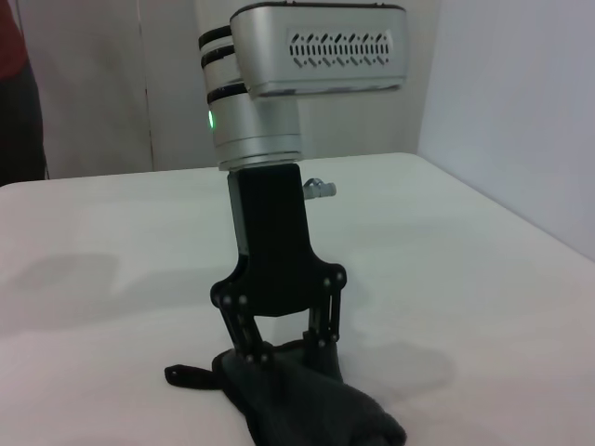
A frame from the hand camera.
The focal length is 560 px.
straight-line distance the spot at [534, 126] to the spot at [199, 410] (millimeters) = 506
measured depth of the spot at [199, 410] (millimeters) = 387
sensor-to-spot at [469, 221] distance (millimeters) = 684
